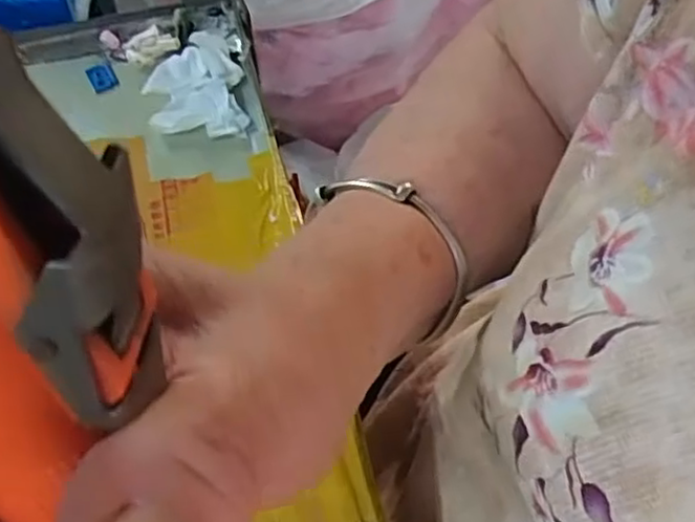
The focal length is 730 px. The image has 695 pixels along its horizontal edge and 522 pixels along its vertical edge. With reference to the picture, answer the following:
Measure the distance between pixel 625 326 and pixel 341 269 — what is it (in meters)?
0.074

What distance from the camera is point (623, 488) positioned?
0.157 metres

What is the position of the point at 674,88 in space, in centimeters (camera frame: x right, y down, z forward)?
(7.7, -4.1, 17.3)

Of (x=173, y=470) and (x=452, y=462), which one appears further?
(x=452, y=462)

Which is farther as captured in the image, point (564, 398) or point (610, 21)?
point (610, 21)

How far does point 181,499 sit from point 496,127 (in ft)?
0.681

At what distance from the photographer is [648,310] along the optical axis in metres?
0.158

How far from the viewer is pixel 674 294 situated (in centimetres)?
15.4

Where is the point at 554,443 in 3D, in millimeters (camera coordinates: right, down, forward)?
(49, 44, 175)

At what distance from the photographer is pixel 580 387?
168 mm

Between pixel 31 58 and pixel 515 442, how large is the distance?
0.406 m

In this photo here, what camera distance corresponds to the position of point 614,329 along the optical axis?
0.537ft

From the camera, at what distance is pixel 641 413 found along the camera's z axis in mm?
154

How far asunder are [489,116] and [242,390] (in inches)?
7.38

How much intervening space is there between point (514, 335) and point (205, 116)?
10.94 inches

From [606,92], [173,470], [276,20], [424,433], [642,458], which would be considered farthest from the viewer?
[276,20]

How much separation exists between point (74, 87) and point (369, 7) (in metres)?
0.409

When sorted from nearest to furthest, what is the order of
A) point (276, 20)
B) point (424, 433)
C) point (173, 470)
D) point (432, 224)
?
point (173, 470)
point (432, 224)
point (424, 433)
point (276, 20)

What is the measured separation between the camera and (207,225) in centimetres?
38.3

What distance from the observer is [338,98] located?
2.580 ft

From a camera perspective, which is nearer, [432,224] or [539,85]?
[432,224]

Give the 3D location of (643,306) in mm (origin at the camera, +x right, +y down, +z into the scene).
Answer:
(64, 10, 159)

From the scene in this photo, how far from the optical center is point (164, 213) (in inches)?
15.40
